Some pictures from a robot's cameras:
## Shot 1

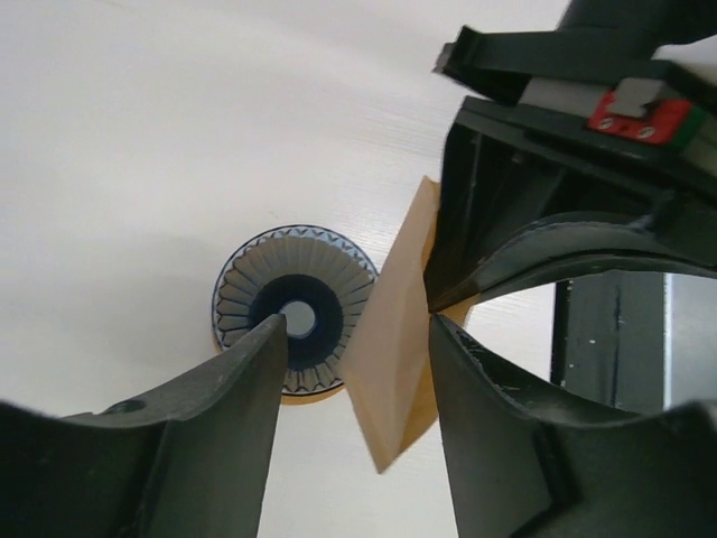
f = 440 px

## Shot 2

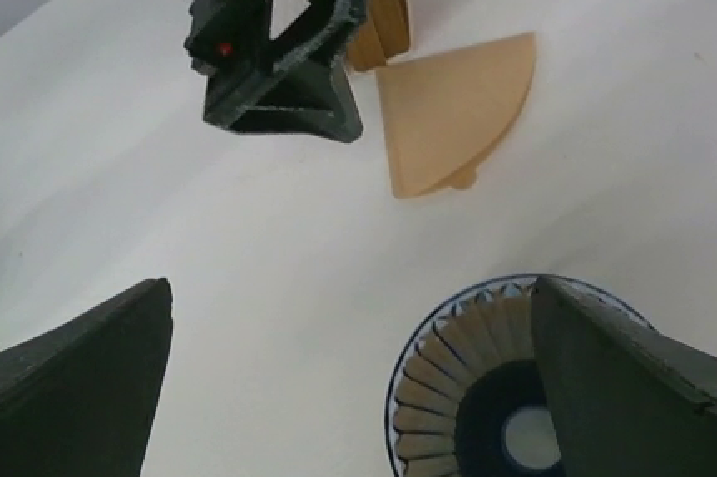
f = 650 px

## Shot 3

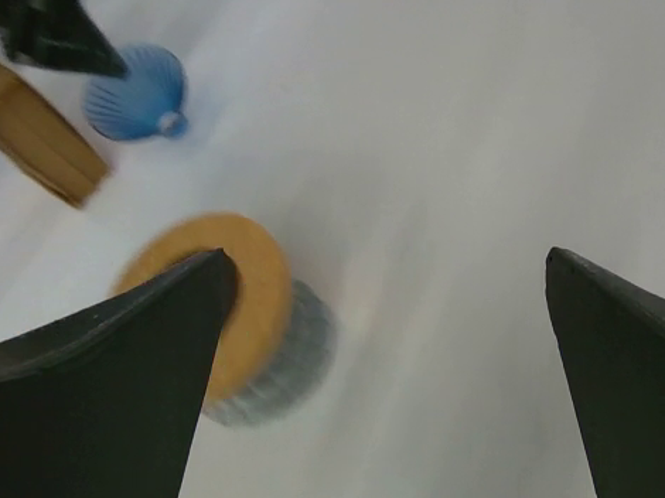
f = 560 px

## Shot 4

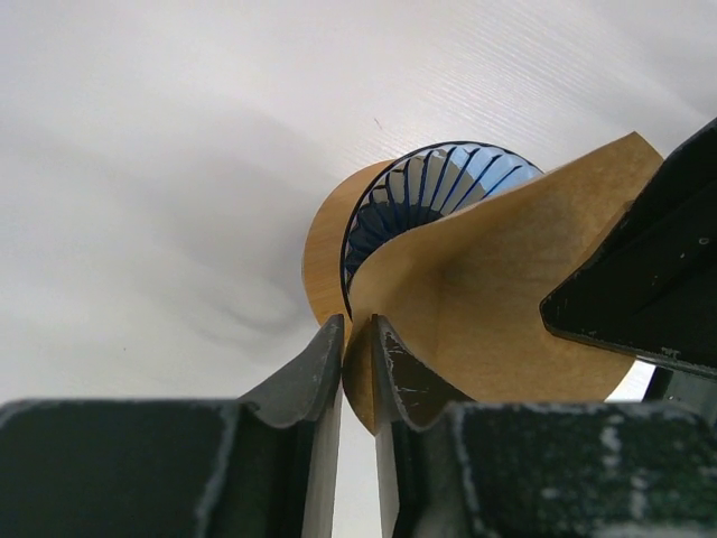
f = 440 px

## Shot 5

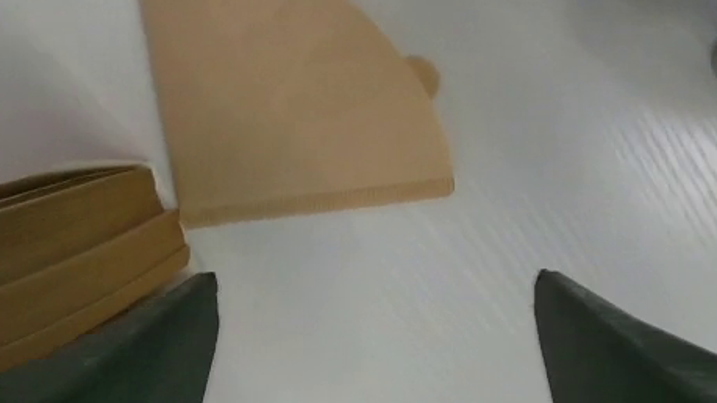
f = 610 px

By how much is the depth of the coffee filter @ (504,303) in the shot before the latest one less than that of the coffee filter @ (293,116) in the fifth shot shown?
8.8 centimeters
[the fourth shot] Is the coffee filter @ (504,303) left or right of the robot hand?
right
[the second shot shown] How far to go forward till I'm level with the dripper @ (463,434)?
2.2 centimeters
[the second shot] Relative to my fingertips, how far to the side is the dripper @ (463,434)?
4.8 centimeters right
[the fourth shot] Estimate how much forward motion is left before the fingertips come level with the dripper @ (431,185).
5.7 centimeters
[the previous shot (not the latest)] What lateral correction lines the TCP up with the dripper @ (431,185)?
3.0 centimeters right
